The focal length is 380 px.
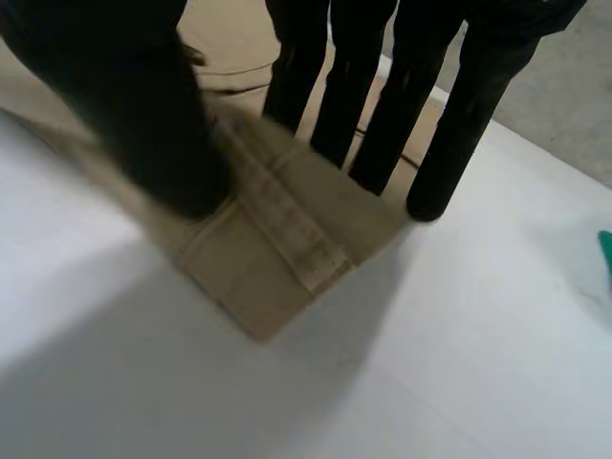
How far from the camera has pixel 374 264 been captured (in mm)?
172

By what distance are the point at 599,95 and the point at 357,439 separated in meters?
0.588

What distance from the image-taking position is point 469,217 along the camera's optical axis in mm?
250

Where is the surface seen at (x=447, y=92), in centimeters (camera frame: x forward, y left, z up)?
(57.3, -22.1, 20.5)

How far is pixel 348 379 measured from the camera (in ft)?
0.402

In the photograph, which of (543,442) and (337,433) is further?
(543,442)

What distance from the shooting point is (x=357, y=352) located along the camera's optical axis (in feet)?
0.432

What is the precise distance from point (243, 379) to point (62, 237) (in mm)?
74

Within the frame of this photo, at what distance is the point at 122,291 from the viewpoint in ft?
0.376

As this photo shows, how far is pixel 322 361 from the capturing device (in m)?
0.124

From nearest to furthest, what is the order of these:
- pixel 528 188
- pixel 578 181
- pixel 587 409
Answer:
1. pixel 587 409
2. pixel 528 188
3. pixel 578 181

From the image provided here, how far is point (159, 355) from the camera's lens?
10.5 cm

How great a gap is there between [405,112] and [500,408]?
114 mm

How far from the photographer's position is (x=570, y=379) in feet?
0.547

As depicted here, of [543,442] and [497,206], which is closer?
[543,442]

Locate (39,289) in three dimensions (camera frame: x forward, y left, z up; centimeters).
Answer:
(10.6, 7.5, -1.8)

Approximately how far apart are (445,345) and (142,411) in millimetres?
114
